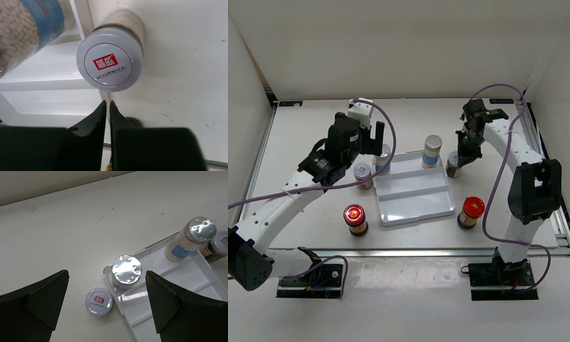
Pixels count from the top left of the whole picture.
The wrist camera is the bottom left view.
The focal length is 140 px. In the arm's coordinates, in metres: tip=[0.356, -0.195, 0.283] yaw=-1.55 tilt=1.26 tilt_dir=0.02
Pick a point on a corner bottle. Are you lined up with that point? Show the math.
Corner bottle: pixel (127, 270)
Going straight down, the gripper lands at: (109, 293)
Gap right in the image ≈ 0.034 m
Gap up in the image ≈ 0.034 m
Image right, in the arm's axes = (cos(yaw), sin(yaw)) = (cos(-1.55), sin(-1.55)) = (0.021, -1.000)
Image up, in the arm's axes = (-sin(yaw), cos(yaw)) = (1.000, 0.021)
Move = gap right × image right + gap up × image up = 0.034 × (0.021, -1.000) + 0.034 × (1.000, 0.021) = (0.035, -0.033) m
Target = tip + move = (0.356, -0.195) + (0.035, -0.033) = (0.391, -0.228) m
Distance to move = √(0.035² + (-0.033)²) = 0.048 m
Lined up (within 0.02 m)? 0.048 ≥ 0.02, so no
